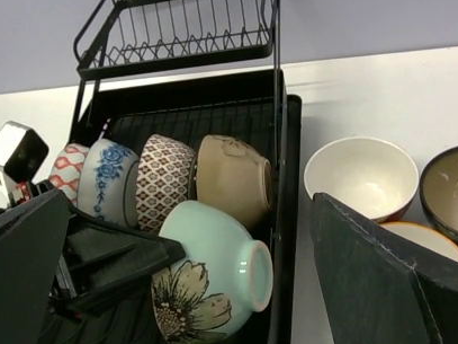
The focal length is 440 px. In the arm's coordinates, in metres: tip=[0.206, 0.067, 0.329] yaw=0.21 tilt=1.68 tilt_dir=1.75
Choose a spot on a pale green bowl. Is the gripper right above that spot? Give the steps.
Pale green bowl: pixel (206, 294)
Going straight down, the gripper lands: below the image
Gap right in the image ~ -0.047 m
Gap up in the image ~ 0.063 m
Image right, in the arm's axes = (cos(yaw), sin(yaw)) = (cos(0.21), sin(0.21)) = (0.978, 0.208)
Image up, in the arm's axes = (-sin(yaw), cos(yaw)) = (-0.208, 0.978)
Move = gap right * image right + gap up * image up = -0.047 * (0.978, 0.208) + 0.063 * (-0.208, 0.978) = (-0.059, 0.052) m
New position = tip + move = (0.206, 0.067) + (-0.059, 0.052) = (0.147, 0.119) m
Length of the move = sqrt((-0.059)**2 + 0.052**2) = 0.079 m
Lined up (within 0.02 m)? 0.079 >= 0.02, so no
